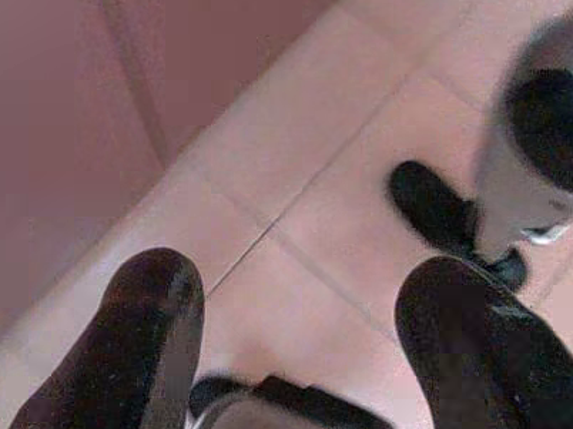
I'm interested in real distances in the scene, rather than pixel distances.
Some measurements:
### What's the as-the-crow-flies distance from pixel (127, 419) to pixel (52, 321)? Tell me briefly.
Approximately 25.6 inches.

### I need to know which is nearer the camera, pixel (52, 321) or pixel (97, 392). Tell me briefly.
Pixel (97, 392), by the look of it.

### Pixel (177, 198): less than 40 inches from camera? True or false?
true

